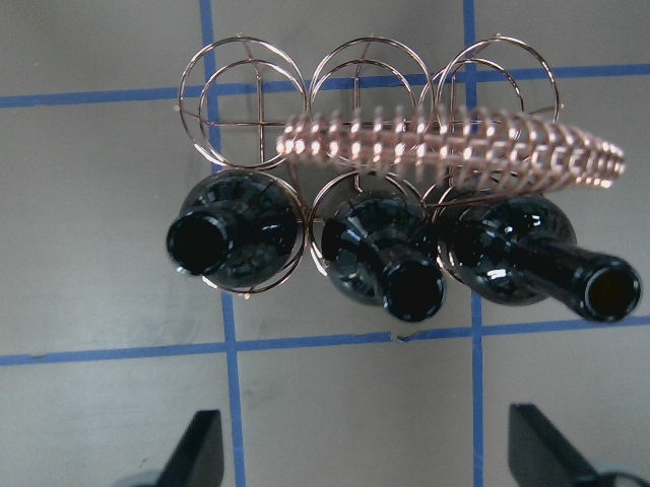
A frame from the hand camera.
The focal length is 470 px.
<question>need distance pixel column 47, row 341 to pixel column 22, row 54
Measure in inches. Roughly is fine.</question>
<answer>10</answer>
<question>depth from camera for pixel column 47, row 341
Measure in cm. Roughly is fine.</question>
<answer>45</answer>
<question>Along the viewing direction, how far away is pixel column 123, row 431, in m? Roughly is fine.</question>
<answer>0.46</answer>
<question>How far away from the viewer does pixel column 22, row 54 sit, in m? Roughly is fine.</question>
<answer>0.42</answer>
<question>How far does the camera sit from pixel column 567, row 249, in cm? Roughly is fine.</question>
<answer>22</answer>
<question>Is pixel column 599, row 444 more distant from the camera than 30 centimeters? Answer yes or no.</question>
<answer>yes</answer>
